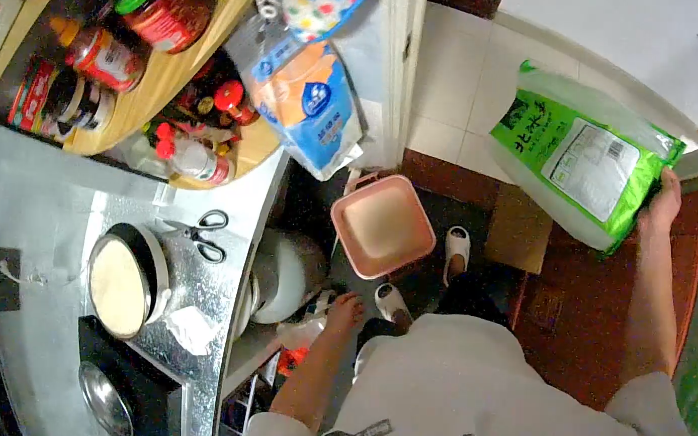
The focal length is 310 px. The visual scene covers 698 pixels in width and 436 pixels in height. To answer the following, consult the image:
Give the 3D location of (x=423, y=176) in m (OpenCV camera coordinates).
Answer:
(0.366, -0.203, 1.492)

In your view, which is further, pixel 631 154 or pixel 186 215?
pixel 186 215

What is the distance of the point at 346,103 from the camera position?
0.59 m

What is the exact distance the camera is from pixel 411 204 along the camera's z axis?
1147mm

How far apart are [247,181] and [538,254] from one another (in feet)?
3.76

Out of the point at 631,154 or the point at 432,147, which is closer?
the point at 631,154

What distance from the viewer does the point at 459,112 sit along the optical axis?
4.594ft

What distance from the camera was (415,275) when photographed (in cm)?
137.1

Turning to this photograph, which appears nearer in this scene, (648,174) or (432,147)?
(648,174)

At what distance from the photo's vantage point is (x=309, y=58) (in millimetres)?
447

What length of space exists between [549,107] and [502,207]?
2.400 feet

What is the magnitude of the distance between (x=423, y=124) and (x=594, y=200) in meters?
1.18

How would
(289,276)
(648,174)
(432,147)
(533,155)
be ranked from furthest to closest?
(432,147) > (289,276) > (533,155) > (648,174)

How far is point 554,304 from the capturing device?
1.07m

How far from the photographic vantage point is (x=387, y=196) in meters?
1.17

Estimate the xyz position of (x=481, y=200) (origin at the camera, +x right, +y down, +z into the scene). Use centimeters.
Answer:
(60.1, -7.7, 132.3)

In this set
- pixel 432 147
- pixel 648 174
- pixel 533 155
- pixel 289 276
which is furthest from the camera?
pixel 432 147

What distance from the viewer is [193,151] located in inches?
20.11

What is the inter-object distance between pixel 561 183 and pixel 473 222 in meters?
0.86

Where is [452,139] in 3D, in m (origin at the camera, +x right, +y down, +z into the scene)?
(0.496, -0.385, 1.412)

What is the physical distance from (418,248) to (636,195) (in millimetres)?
861

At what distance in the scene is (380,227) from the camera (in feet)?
3.98

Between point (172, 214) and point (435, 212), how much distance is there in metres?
1.17
